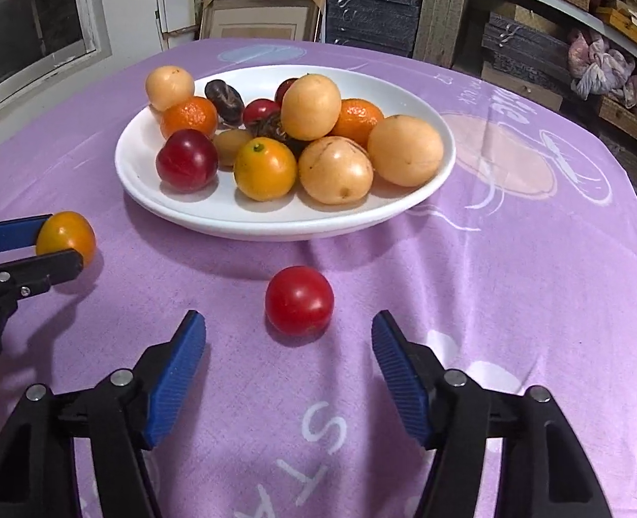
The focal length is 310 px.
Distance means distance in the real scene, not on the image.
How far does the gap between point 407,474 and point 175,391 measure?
0.097m

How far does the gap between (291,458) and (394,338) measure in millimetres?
66

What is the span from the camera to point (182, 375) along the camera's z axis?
0.089m

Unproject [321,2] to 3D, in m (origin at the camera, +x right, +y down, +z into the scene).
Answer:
(0.040, -1.016, 0.939)

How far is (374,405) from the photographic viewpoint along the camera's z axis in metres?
0.124

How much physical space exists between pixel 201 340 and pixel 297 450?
6.1 centimetres

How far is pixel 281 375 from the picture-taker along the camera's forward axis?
13.3 centimetres

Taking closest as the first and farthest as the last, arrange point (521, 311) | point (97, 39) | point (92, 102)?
point (521, 311) < point (92, 102) < point (97, 39)

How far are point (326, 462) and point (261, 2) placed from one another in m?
1.524

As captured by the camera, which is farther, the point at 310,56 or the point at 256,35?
the point at 256,35

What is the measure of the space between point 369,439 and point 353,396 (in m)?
0.021

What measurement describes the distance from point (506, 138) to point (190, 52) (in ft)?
1.985

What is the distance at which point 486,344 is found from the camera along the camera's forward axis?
0.145 m

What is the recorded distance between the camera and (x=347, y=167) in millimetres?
168

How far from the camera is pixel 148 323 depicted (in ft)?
0.469

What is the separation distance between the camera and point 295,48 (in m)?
0.497

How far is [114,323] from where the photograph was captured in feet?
0.458

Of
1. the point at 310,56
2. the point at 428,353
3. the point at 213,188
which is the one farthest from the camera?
the point at 310,56

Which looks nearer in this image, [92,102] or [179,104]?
[179,104]

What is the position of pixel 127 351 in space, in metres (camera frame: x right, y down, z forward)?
(-0.094, 0.049, 0.131)

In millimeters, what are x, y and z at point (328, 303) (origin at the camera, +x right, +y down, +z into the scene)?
(4, 19, 134)

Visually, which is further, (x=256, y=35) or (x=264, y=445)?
(x=256, y=35)

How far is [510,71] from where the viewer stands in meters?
0.846
